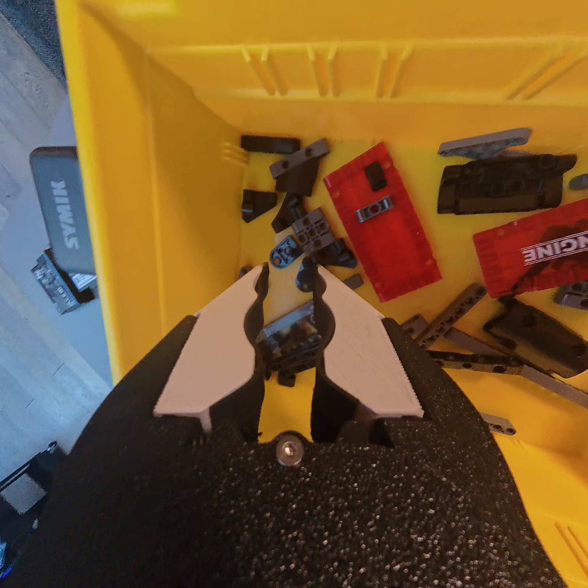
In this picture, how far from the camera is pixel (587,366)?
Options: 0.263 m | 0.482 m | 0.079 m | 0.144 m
0.144 m
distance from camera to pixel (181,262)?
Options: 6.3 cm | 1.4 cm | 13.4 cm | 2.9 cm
13.4 cm
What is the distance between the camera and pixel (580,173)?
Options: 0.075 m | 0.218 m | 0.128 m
0.128 m
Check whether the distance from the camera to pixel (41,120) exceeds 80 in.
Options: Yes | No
No
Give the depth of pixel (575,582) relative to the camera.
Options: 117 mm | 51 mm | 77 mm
117 mm
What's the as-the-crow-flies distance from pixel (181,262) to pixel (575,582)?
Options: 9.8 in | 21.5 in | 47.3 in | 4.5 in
9.8 in
